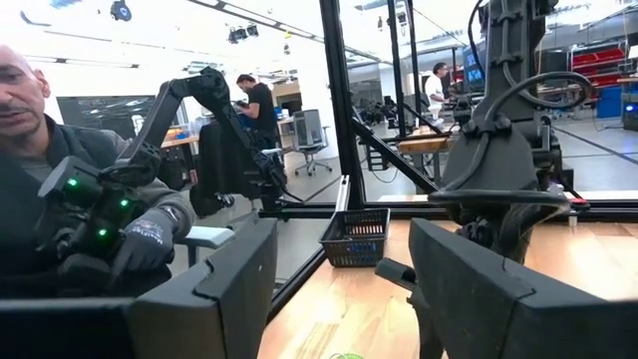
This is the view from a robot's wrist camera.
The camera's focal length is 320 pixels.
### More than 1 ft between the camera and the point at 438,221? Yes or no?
yes

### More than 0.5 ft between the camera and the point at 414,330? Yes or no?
yes

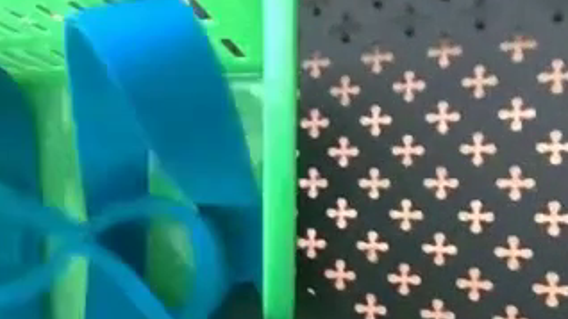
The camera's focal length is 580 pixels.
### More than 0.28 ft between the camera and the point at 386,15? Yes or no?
yes

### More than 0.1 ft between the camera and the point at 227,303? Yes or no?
yes

